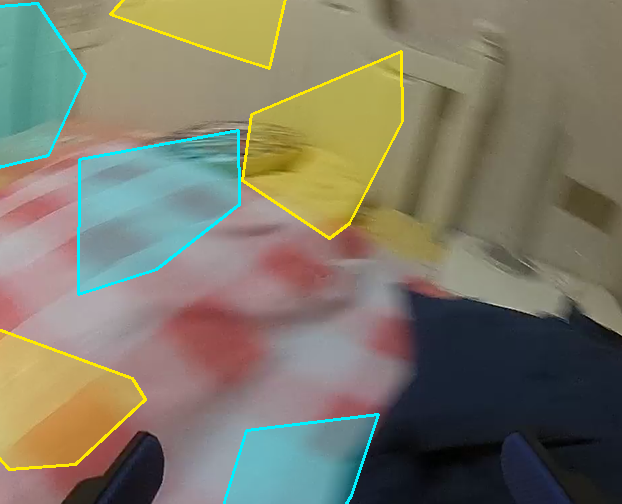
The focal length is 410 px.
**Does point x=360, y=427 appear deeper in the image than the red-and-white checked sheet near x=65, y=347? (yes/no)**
Yes

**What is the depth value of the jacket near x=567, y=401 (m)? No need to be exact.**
0.20 meters

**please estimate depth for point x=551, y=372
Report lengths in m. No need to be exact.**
0.22 meters

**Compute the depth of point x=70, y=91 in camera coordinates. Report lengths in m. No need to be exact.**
1.39 meters

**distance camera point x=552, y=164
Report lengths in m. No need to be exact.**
0.93 meters

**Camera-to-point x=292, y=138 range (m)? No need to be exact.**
0.94 meters

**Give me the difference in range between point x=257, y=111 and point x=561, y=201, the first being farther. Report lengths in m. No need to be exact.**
0.20 meters

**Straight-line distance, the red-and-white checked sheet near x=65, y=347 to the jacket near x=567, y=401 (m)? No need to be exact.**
0.29 meters

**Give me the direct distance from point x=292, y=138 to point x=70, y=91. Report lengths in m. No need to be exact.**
1.12 meters

